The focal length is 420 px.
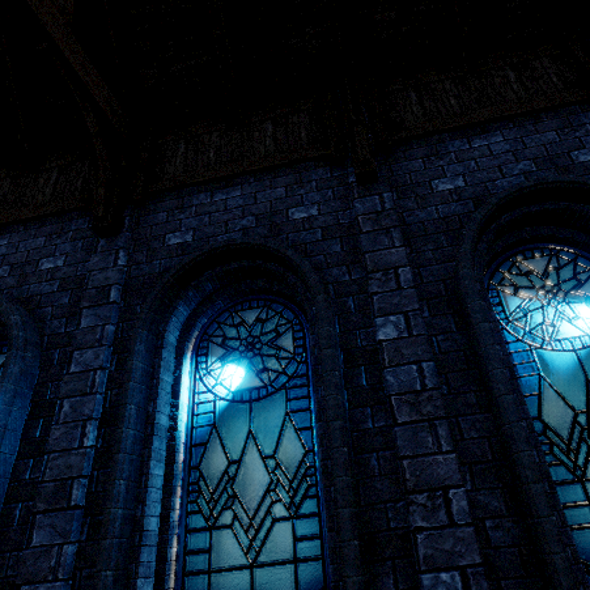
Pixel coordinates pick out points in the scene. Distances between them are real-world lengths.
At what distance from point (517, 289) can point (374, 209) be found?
1.63 meters

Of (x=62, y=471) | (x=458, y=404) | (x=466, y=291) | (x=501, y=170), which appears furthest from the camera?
(x=501, y=170)

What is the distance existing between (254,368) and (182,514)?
143 cm

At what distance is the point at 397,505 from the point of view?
9.50 feet

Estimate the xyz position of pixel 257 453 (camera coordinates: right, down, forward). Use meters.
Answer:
(-0.33, 1.43, 3.75)

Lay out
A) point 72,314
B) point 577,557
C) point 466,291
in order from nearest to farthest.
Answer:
point 577,557
point 466,291
point 72,314

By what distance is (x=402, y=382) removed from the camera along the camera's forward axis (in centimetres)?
329

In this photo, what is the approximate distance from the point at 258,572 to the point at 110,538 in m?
1.14

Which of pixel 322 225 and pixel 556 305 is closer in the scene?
pixel 556 305

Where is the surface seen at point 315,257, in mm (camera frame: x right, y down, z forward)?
(227, -378, 4269)

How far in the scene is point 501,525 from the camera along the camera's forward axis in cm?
267

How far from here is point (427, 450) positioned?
298 centimetres

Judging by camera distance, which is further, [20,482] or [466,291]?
[20,482]

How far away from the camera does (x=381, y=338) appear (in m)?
3.55

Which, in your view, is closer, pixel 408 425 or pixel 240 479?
pixel 408 425

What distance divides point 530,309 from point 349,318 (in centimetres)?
174

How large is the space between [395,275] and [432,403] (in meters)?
1.25

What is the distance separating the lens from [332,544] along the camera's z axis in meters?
2.82

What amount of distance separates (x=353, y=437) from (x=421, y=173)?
115 inches

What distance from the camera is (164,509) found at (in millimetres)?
3598

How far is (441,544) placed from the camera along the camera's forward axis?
2.64 meters

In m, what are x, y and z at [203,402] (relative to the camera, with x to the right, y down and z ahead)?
(-0.88, 1.06, 4.15)

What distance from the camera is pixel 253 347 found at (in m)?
4.34
